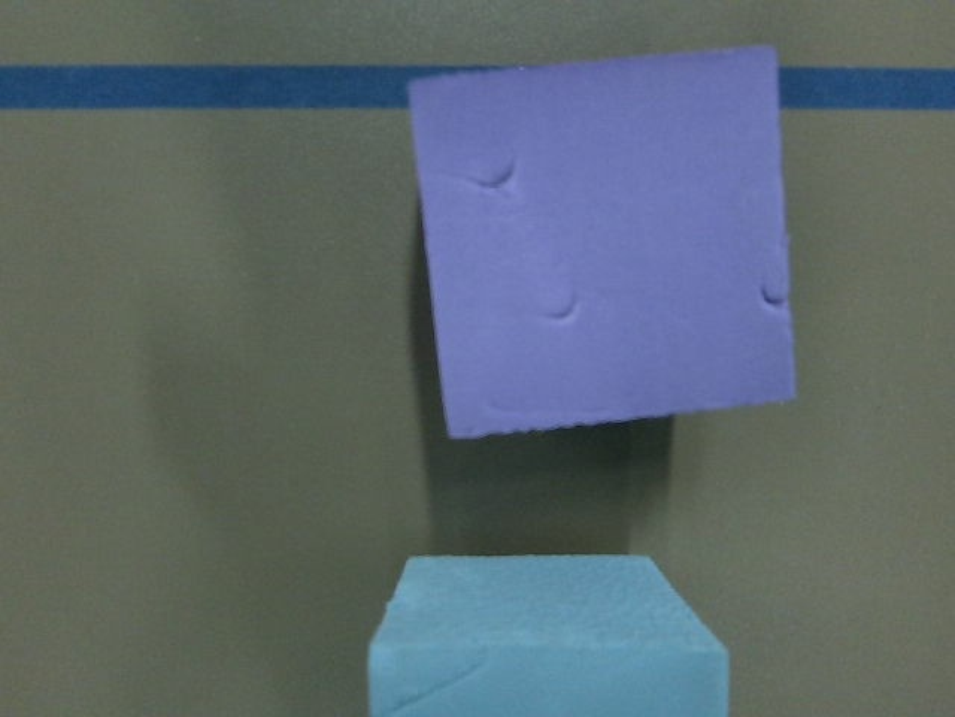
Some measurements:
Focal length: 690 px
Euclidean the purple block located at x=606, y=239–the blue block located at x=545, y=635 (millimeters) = 67
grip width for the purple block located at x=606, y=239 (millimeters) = 61
